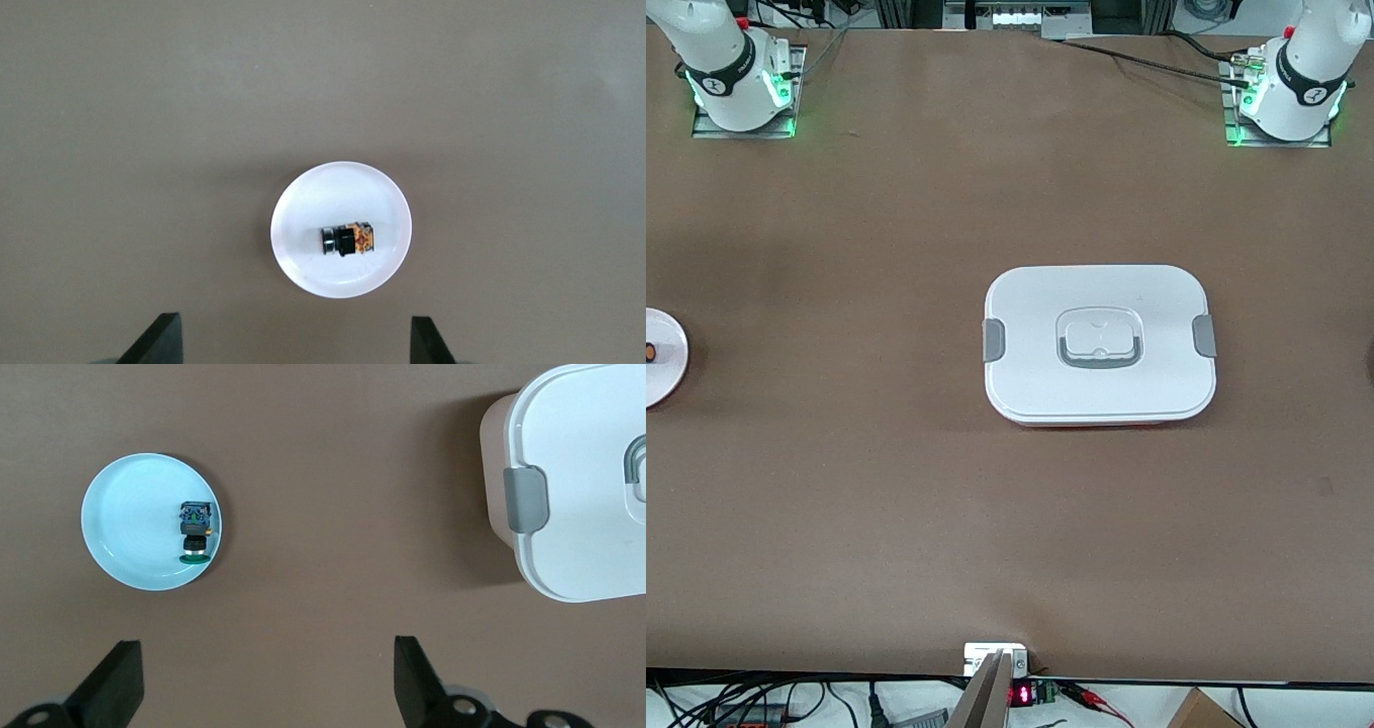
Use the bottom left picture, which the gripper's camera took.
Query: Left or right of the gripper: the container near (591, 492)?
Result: right
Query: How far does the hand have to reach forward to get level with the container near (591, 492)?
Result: 9.2 in
